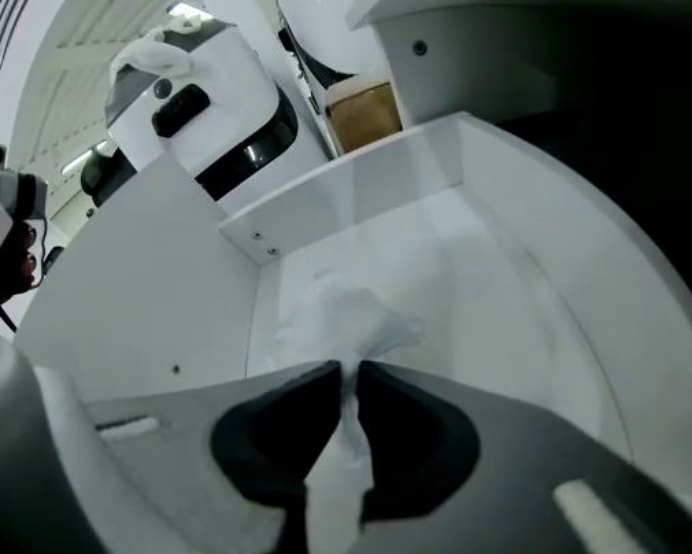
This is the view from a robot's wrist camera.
range to the surface at x=444, y=78:
0.140 m.
distance from the surface at x=507, y=357 to the surface at x=202, y=353:
0.252 m.
the surface at x=184, y=362 distance from the surface at x=307, y=225:
0.191 m.
the surface at x=489, y=327 or the surface at x=202, y=353 nearer camera:
The surface at x=489, y=327.
the surface at x=307, y=225 depth estimate:
0.243 m.
depth difference (the surface at x=493, y=229 farther than the surface at x=184, y=362):
0.030 m.
